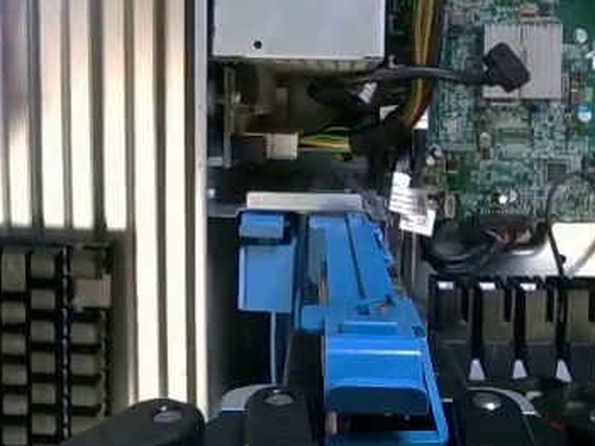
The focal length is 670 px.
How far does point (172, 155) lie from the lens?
16.25 inches

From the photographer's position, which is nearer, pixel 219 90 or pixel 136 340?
pixel 219 90

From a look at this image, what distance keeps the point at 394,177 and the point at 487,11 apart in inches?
4.79

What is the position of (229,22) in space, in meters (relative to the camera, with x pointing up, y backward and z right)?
(0.072, -0.237, -0.024)

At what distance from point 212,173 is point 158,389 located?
0.209 metres

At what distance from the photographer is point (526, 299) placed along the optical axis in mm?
323

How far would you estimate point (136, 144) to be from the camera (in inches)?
16.36

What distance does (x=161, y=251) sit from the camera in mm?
423

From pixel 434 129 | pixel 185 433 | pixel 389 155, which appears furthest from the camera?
pixel 434 129

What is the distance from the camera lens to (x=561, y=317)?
1.070ft

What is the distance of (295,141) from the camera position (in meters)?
0.309

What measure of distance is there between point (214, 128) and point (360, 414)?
18.1 centimetres

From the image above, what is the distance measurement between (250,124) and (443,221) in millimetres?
146

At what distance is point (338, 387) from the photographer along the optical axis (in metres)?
0.113

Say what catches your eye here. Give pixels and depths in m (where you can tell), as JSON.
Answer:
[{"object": "keyboard", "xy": [4, 346], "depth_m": 0.408}, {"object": "blue carrier", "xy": [358, 294]}]

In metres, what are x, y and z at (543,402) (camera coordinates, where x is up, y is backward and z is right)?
(-0.084, -0.316, 0.115)

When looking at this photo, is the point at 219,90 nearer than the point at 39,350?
Yes

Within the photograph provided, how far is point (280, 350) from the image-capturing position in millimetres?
301
